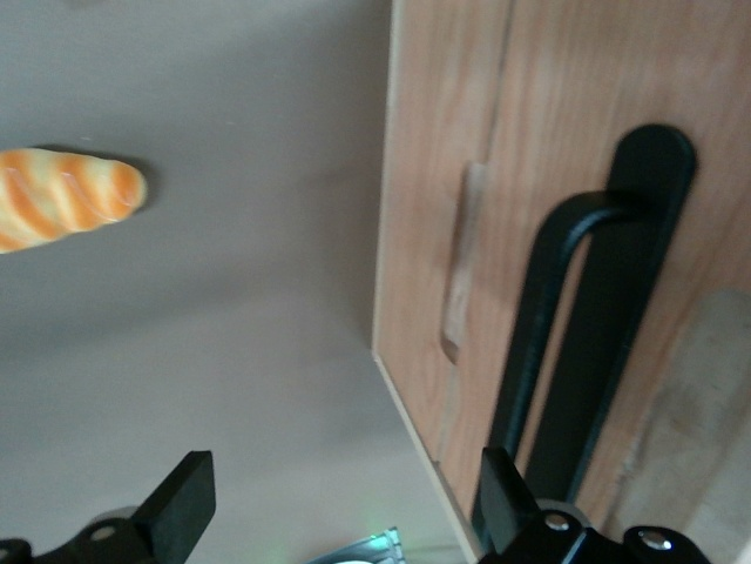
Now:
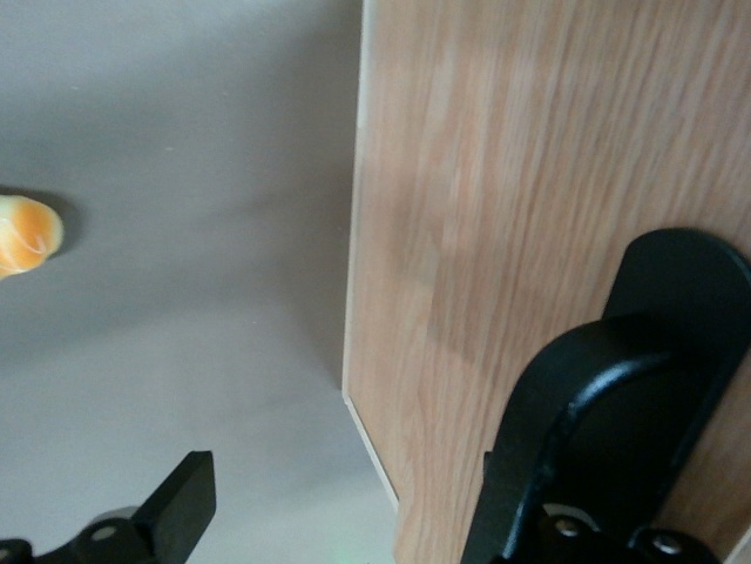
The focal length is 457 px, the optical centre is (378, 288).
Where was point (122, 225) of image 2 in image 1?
[191, 187]
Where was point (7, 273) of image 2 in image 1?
[104, 221]
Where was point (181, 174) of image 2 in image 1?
[239, 145]
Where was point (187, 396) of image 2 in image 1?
[238, 343]
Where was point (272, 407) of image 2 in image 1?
[311, 359]
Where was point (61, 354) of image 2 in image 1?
[139, 297]
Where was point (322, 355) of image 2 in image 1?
[355, 313]
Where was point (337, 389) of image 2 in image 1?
[367, 348]
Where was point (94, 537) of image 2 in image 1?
on the gripper
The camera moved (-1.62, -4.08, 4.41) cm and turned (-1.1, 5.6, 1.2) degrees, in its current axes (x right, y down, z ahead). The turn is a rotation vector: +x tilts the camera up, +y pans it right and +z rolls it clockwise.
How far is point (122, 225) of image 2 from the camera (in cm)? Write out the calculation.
Same point in image 1: (191, 187)
Lens distortion: small
Without the rotation = (191, 187) rotated by (1.1, -5.6, -1.2) degrees = (133, 177)
Disparity in y = 177 − 225 = -48 px
Pixels from centre = 177 − 288 = -111 px
Depth = (focal length × move down − pixels from centre × move ahead) / disparity = (457 × (-4.08) − (-111) × 4.41) / (-48) = (-1864.56 − (-489.51)) / (-48) = -1375.05 / (-48) = 28.6 cm
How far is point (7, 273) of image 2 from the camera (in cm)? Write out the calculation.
Same point in image 1: (104, 221)
Lens distortion: small
Without the rotation = (104, 221) rotated by (1.1, -5.6, -1.2) degrees = (37, 214)
Disparity in y = 214 − 273 = -59 px
Pixels from centre = 214 − 288 = -74 px
Depth = (focal length × move down − pixels from centre × move ahead) / disparity = (457 × (-4.08) − (-74) × 4.41) / (-59) = (-1864.56 − (-326.34)) / (-59) = -1538.22 / (-59) = 26.1 cm
